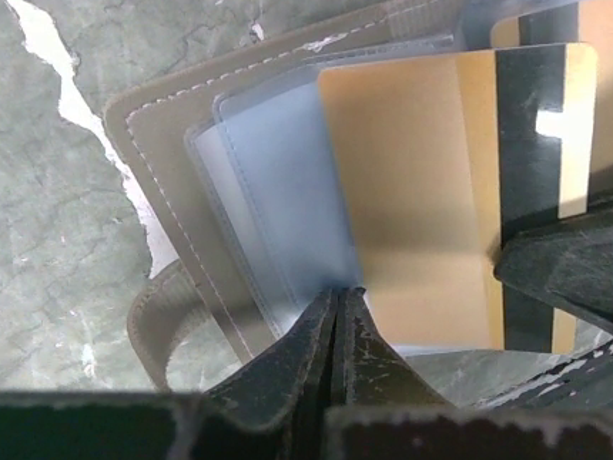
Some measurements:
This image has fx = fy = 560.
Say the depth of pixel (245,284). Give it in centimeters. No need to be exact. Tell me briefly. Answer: Relative to the camera, pixel (245,284) sits at a depth of 14 cm.
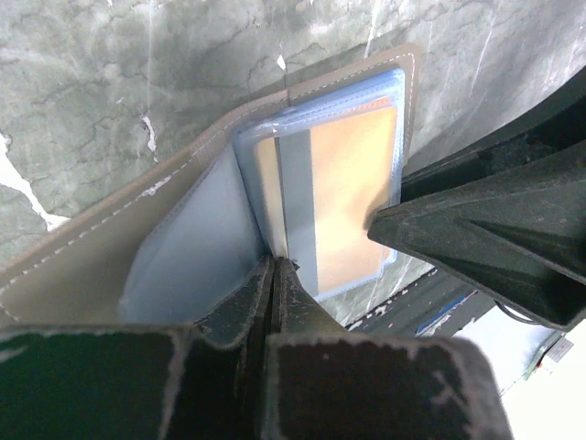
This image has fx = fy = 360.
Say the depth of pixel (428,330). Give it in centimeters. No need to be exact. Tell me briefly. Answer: Relative to the camera, pixel (428,330) sits at a depth of 29 cm.
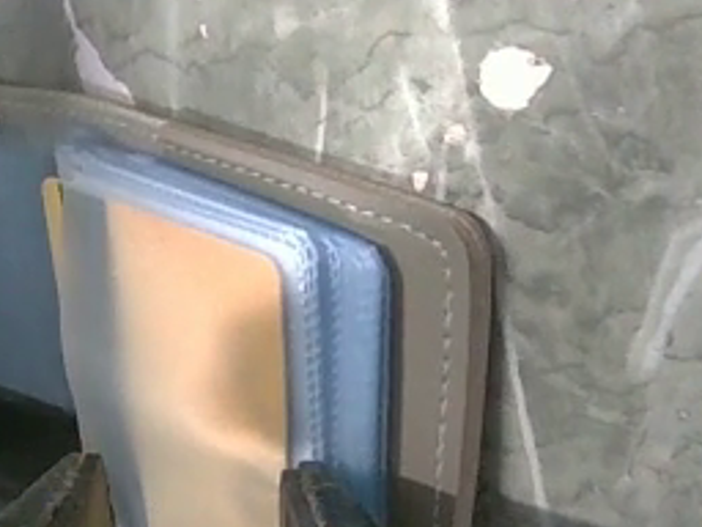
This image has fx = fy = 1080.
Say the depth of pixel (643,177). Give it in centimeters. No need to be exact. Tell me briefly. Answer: Relative to the camera, pixel (643,177) sits at a depth of 11 cm.
